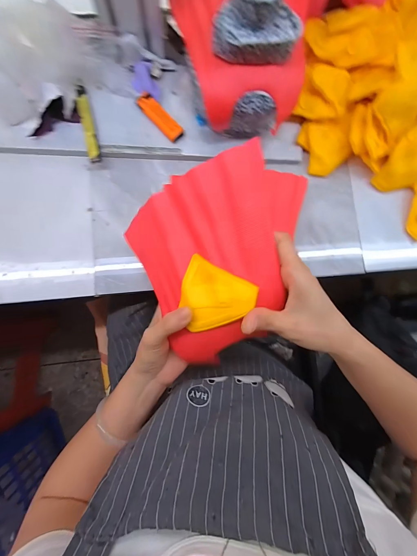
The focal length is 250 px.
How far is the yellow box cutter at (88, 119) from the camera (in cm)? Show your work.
Edges: (79, 86), (96, 162)
True size across the view ~ 10.9 cm
Size in pixels = sqrt((96 - 79)**2 + (162 - 86)**2) = 78 px
Depth = focal length * true size / size in pixels = 250 * 10.9 / 78 = 34.9 cm
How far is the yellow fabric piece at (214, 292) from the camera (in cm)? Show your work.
Edges: (180, 294), (258, 293)
True size across the view ~ 7.6 cm
Size in pixels = sqrt((258 - 180)**2 + (294 - 293)**2) = 78 px
Depth = focal length * true size / size in pixels = 250 * 7.6 / 78 = 24.4 cm
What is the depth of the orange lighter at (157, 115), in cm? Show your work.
Edges: (139, 95), (179, 138)
True size across the view ~ 8.5 cm
Size in pixels = sqrt((179 - 139)**2 + (138 - 95)**2) = 59 px
Depth = focal length * true size / size in pixels = 250 * 8.5 / 59 = 36.0 cm
